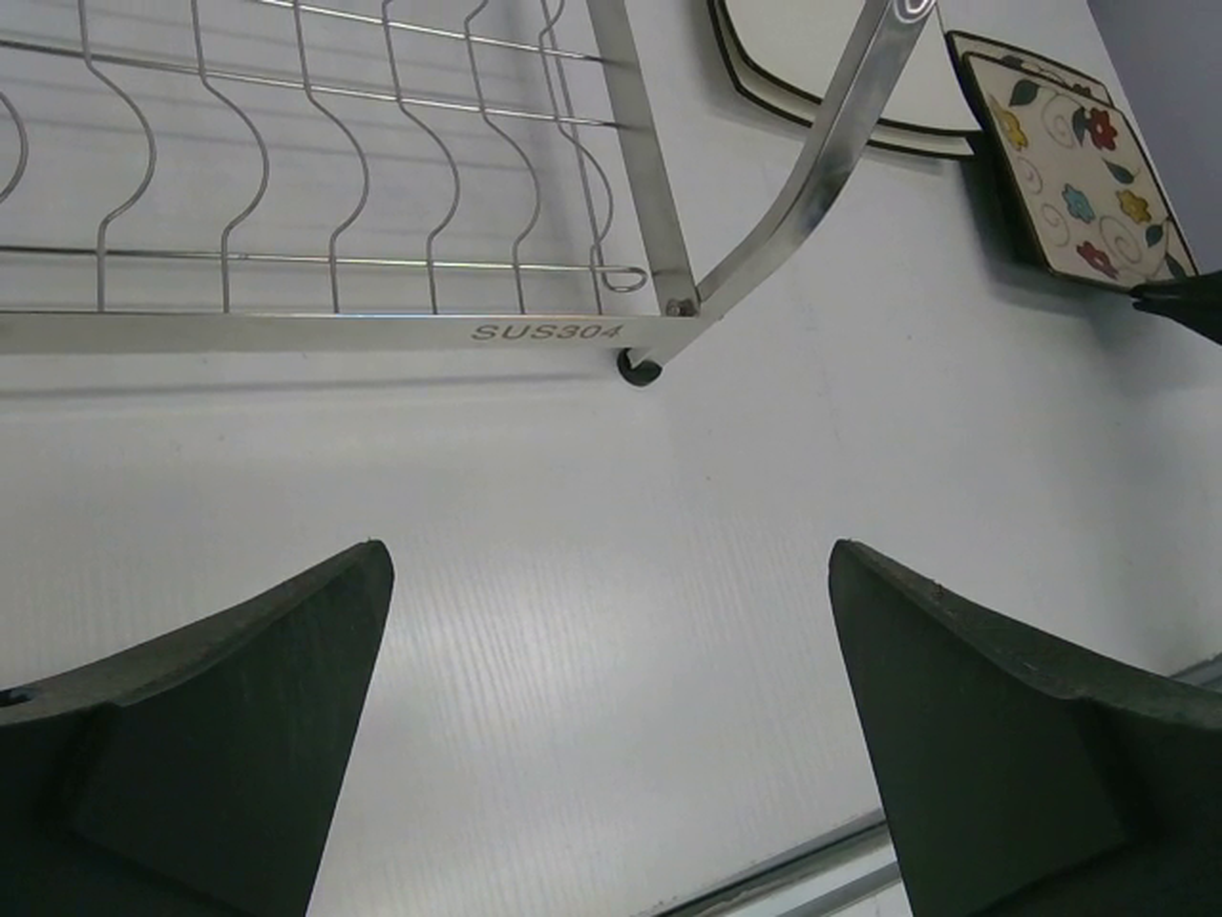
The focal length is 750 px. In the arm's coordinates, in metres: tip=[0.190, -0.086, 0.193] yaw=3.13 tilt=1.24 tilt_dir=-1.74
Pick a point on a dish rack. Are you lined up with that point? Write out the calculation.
Dish rack: at (235, 172)
Going straight down, the gripper lands at: (428, 640)
Offset right in the image ≈ -0.102 m
Offset up in the image ≈ 0.198 m
Image right, in the arm's axes = (cos(yaw), sin(yaw)) = (cos(3.13), sin(3.13)) = (-1.000, 0.012)
Image up, in the arm's axes = (-sin(yaw), cos(yaw)) = (-0.012, -1.000)
Move = offset right · image right + offset up · image up = -0.102 · (-1.000, 0.012) + 0.198 · (-0.012, -1.000) = (0.100, -0.199) m
Goal = tip + move = (0.190, -0.086) + (0.100, -0.199) = (0.290, -0.285) m
Length of the move = √(0.100² + (-0.199)²) = 0.223 m
Lined up (within 0.02 m)? 0.223 ≥ 0.02, so no
